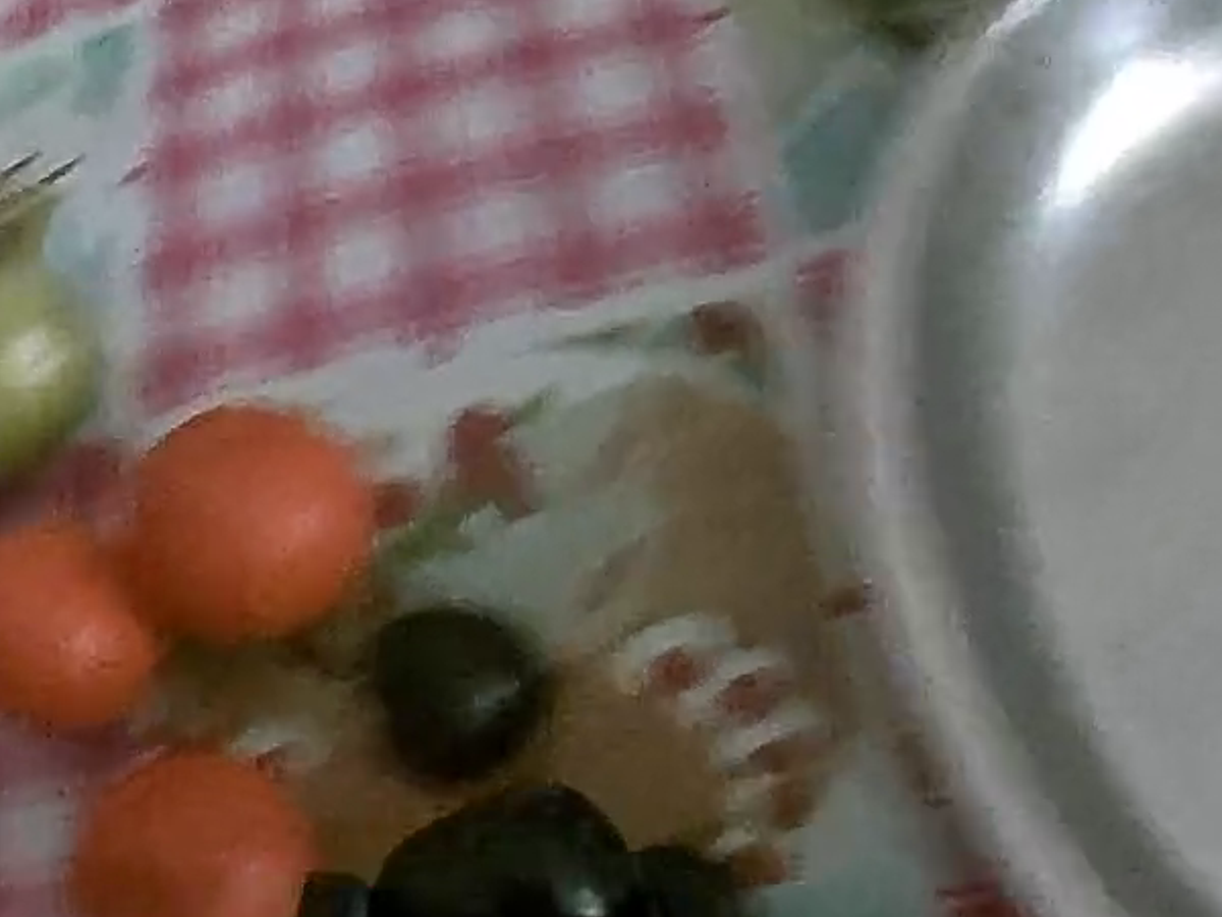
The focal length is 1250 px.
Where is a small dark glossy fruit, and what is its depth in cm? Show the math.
Position in the image: (457, 673)
Opposite edges: (381, 712), (547, 665)
Size in pixels = √((547 - 381)² + (712 - 665)²) = 173 px
True size ≈ 2.5 cm
Distance from the camera = focal length × true size / size in pixels = 1250 × 2.5 / 173 = 18.1 cm
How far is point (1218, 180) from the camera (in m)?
0.184
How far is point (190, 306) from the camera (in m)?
0.231
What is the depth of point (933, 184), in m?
0.167
